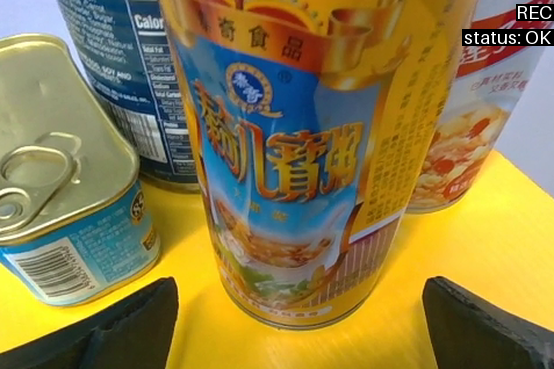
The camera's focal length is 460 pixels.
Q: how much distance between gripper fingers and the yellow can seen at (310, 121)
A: 3.0 inches
